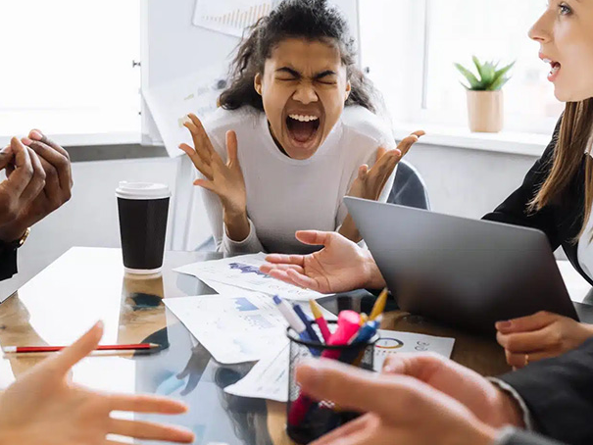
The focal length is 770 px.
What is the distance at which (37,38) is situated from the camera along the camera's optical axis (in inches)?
114

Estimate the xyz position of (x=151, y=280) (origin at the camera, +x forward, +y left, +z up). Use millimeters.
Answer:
(1355, 254, -102)

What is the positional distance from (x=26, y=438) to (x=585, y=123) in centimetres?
126

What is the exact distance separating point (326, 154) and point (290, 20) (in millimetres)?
370

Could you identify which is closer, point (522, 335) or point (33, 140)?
point (522, 335)

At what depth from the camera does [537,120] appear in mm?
3070

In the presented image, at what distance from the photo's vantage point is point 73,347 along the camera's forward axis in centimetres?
73

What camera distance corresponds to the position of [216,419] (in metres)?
0.79

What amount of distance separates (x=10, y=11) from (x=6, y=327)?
2101 mm

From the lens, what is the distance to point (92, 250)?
1.58 metres

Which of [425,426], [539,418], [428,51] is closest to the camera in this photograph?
[425,426]

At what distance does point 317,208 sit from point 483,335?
955 millimetres

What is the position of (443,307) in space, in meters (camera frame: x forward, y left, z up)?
(1.09, -0.21, -0.12)

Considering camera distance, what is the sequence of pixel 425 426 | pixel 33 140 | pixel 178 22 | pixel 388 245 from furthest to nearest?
pixel 178 22 → pixel 33 140 → pixel 388 245 → pixel 425 426

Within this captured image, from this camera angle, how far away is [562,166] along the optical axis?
154cm

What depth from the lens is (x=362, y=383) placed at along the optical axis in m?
0.53

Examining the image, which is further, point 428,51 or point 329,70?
point 428,51

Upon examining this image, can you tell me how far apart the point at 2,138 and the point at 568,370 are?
7.52 ft

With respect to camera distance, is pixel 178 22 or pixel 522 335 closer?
pixel 522 335

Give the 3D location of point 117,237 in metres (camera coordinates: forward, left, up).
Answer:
(2.96, 0.69, -0.06)

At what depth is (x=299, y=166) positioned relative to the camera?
203 cm

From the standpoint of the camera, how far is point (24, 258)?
2831 mm

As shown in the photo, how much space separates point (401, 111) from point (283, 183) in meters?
1.64
